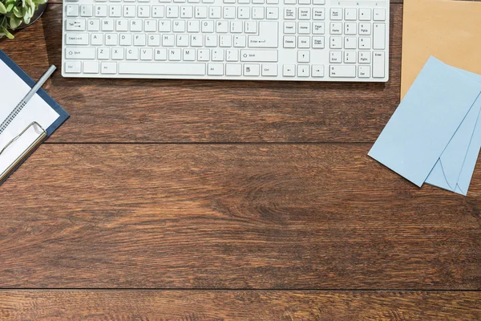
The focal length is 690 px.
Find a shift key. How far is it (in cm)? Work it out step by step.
Pixel: (79, 53)
Endpoints: (65, 52), (94, 53)
Size in the image = √((94 − 65)² + (53 − 52)²) = 29 px
Physical size ≈ 4.0 cm
Distance = focal length × physical size ÷ size in the image = 690 × 4.0 ÷ 29 = 95.2 cm
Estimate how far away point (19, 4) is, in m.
0.887
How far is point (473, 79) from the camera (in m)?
0.955
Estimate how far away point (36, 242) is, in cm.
94.4
